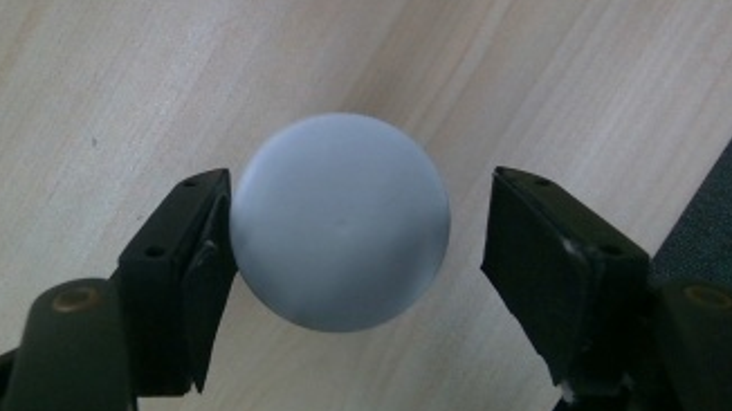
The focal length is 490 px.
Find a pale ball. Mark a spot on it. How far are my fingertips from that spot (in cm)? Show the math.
Where the fingertips would meet: at (356, 205), depth ≈ 11.4 cm
Pale ball: at (340, 218), depth ≈ 8.9 cm
Forward = object depth - fingertip depth = 8.9 - 11.4 = -2.5 cm
Right of the fingertips ≈ -0.5 cm
Down from the fingertips ≈ 0.1 cm
Distance = √(forward² + right² + down²) = √((-2.5)² + (-0.5)² + 0.1²) = 2.6 cm
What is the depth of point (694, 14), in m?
0.147
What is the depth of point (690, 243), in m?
0.214
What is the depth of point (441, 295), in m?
0.149
